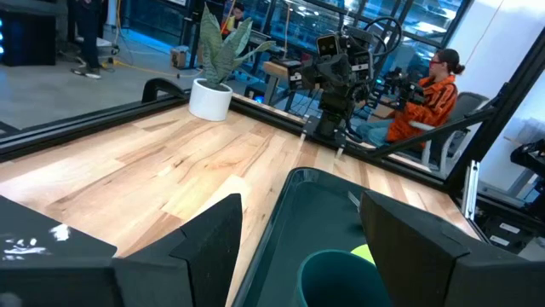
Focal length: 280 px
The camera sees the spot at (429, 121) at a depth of 7.4 feet.
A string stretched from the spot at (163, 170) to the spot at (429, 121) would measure 7.7 feet.
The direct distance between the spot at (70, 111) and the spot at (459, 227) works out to 9.6 feet.
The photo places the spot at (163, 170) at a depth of 1.4 feet.
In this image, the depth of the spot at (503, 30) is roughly 11.7 feet.
